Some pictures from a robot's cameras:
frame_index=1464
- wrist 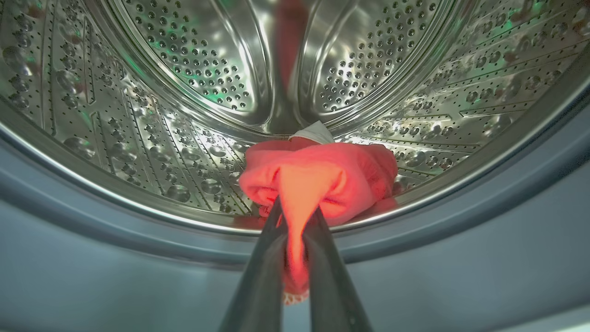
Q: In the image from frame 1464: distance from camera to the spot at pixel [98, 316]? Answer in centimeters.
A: 10.2 cm
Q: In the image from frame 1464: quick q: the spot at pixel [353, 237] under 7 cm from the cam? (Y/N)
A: N
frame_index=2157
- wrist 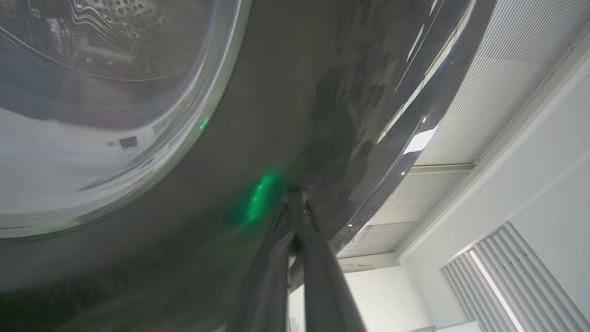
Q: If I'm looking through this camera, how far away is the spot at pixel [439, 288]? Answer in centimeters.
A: 211.0 cm
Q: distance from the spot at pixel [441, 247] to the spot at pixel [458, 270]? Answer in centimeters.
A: 22.3 cm
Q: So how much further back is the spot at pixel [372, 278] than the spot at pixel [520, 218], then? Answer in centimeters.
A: 79.3 cm
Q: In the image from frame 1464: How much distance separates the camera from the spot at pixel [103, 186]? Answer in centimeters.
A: 14.5 cm
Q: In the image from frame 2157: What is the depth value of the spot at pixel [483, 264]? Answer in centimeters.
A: 177.8 cm
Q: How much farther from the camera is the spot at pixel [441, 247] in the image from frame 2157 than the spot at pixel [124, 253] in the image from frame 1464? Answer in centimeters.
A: 197.7 cm
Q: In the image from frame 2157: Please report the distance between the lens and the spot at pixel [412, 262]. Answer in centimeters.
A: 241.5 cm
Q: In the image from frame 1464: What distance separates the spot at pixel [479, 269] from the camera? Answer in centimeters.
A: 10.2 cm
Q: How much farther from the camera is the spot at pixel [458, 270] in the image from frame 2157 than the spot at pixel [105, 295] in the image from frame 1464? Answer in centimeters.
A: 185.4 cm
